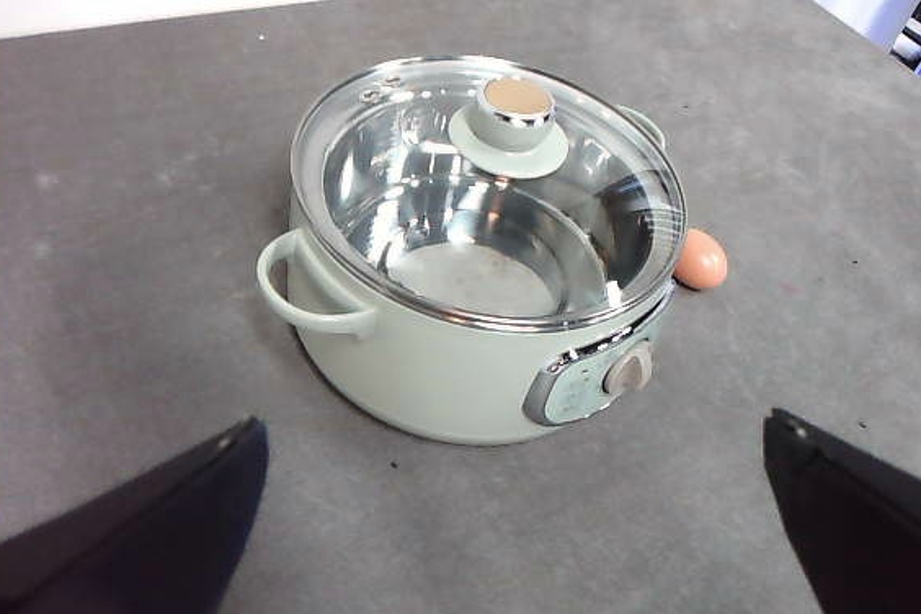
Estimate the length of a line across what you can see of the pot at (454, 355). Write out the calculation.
Real size: about 22.0 cm
Edges: (292, 191), (663, 315)
Size in pixels = sqrt((663 - 292)^2 + (315 - 191)^2) = 391 px
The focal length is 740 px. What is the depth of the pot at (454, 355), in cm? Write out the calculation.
Distance from the camera = focal length * real size / size in pixels = 740 * 22.0 / 391 = 41.6 cm
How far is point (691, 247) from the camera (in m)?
0.606
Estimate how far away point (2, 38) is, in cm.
65.5
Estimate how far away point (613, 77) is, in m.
0.815
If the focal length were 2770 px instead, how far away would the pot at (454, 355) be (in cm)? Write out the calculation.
Distance from the camera = focal length * real size / size in pixels = 2770 * 22.0 / 391 = 155.9 cm
